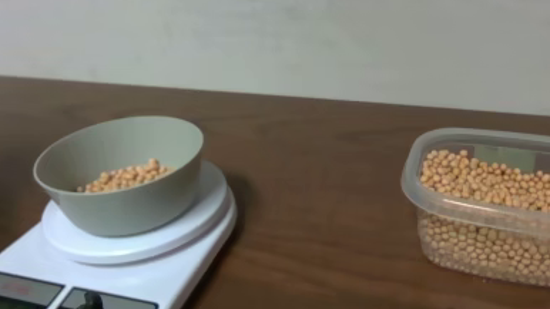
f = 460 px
Which is more close to camera, the bowl at column 123, row 141 or the scale? the scale
Teleop here, how wide is the bowl at column 123, row 141 so I can set the jaws? roughly 0.112m
Say how far the scale at column 141, row 268 is from the bowl at column 123, row 141. roughly 0.125m
